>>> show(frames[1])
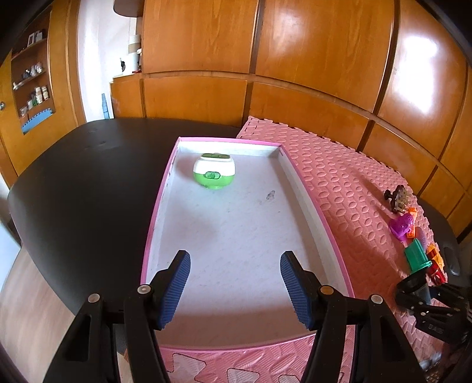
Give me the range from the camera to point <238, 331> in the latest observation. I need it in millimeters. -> 131 mm
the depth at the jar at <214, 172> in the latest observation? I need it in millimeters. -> 208 mm
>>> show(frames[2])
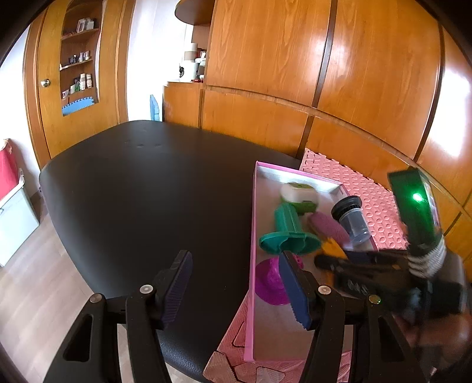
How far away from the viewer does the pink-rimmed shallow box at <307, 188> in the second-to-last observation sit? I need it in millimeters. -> 237 mm
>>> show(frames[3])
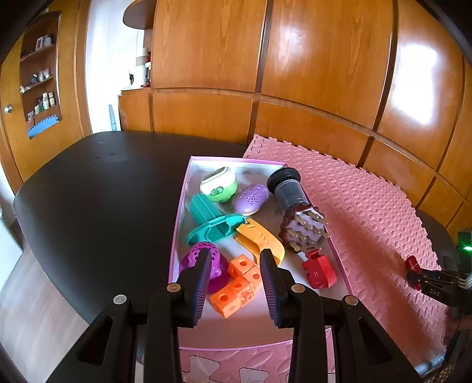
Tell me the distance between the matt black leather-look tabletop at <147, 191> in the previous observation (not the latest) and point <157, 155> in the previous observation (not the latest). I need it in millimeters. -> 161 mm
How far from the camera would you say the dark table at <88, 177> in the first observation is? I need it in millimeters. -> 296 mm
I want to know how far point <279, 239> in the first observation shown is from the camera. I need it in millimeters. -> 204 mm
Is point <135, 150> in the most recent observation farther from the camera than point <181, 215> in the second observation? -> yes
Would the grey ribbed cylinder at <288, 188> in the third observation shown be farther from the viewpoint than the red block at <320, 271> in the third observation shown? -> yes
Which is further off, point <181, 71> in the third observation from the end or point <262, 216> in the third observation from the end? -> point <181, 71> in the third observation from the end
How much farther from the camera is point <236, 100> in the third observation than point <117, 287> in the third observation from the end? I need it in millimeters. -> 329 mm
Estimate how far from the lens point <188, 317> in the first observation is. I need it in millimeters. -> 134 mm
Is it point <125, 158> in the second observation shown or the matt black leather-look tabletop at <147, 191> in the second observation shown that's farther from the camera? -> point <125, 158> in the second observation shown
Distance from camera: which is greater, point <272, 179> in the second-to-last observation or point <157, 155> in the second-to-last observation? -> point <157, 155> in the second-to-last observation
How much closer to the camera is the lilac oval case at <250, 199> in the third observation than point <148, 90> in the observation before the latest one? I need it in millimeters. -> 944 mm
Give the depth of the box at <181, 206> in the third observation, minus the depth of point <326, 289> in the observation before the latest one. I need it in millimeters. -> 158 mm
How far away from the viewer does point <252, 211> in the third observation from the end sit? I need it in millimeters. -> 230 mm
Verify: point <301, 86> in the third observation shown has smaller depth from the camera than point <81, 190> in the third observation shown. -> no
